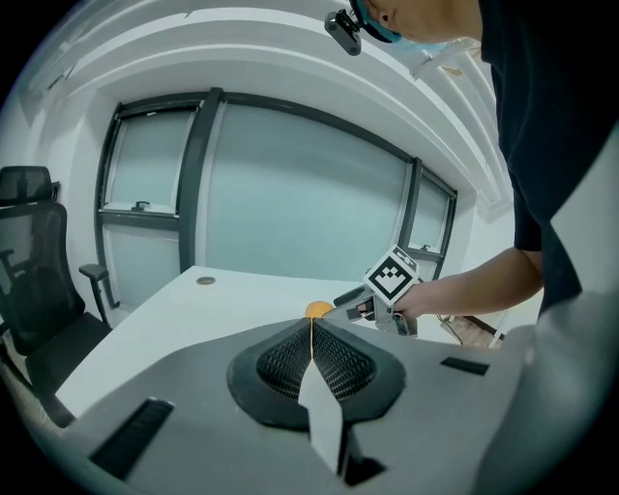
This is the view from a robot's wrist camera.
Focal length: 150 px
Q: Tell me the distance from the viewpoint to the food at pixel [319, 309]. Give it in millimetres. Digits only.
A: 329
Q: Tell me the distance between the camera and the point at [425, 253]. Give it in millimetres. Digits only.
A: 1368
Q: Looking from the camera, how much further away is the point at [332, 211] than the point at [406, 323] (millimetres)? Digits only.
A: 840
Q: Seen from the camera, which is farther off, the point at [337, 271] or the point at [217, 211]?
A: point at [337, 271]
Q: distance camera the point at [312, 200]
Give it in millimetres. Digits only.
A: 1002
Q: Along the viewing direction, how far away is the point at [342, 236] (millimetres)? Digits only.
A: 1130
